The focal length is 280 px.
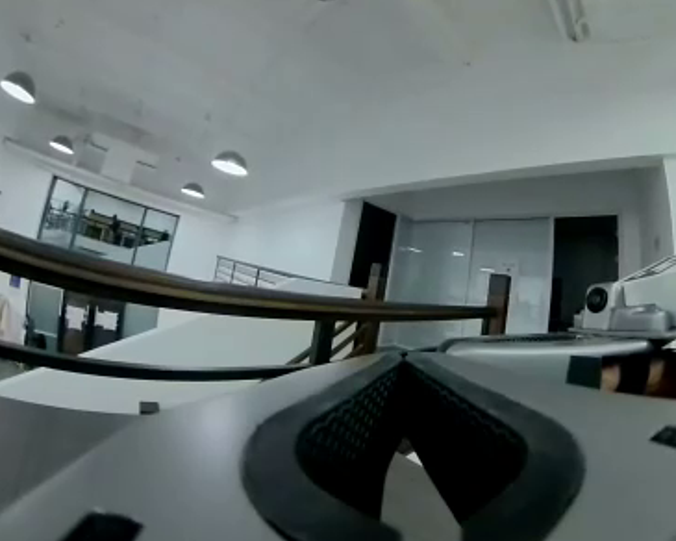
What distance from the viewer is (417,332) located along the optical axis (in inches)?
193.57

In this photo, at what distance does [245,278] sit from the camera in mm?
6244

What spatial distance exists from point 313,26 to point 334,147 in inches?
68.33

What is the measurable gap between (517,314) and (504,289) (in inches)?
82.40

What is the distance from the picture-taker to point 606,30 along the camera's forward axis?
1.13m

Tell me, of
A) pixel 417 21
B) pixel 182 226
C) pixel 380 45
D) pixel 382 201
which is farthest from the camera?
pixel 182 226

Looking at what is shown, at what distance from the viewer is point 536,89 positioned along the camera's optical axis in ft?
5.74

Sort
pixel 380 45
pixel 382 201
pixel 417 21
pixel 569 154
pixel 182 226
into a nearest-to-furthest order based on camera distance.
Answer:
pixel 569 154 → pixel 417 21 → pixel 380 45 → pixel 382 201 → pixel 182 226

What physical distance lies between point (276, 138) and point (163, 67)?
94.01 inches

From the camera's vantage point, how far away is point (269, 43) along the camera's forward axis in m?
2.84

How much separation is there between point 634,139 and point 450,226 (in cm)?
353.1

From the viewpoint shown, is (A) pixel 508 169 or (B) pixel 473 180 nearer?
(A) pixel 508 169

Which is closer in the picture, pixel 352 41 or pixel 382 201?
pixel 352 41

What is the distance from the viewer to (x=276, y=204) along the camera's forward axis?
526.7 cm

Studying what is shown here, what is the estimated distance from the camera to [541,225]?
11.217ft

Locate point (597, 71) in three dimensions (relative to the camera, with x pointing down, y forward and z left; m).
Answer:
(-1.627, 1.305, -2.118)

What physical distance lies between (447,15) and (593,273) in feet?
12.40

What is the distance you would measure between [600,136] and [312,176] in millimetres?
3841

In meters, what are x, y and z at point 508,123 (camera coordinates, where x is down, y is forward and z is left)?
(-1.308, 1.961, -1.500)

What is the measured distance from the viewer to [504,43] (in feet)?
6.36

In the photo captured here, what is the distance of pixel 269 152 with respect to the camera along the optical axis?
5728mm

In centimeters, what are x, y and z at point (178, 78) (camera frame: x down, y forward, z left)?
(-283.9, 366.3, 268.7)

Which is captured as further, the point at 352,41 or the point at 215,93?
the point at 215,93
